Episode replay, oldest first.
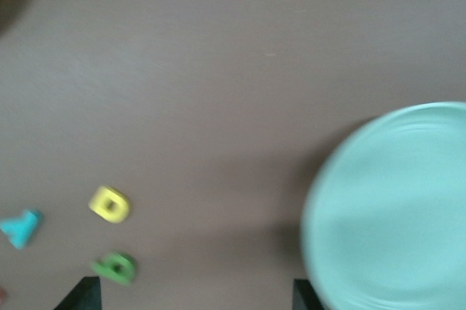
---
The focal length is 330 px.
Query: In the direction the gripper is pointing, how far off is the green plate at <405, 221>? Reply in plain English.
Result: Around 11.1 cm to go.
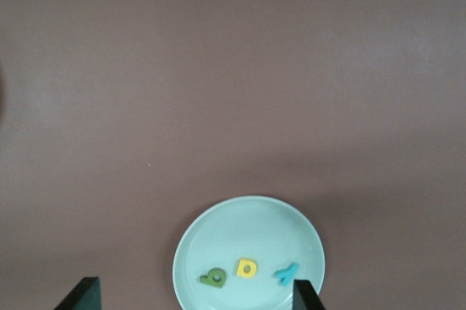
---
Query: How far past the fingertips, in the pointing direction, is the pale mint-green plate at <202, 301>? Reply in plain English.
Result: 26.1 cm more.
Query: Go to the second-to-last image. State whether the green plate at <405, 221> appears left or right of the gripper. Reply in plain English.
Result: Hmm, right.
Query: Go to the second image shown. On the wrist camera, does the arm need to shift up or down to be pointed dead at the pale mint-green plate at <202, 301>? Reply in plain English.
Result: Move down in the image.
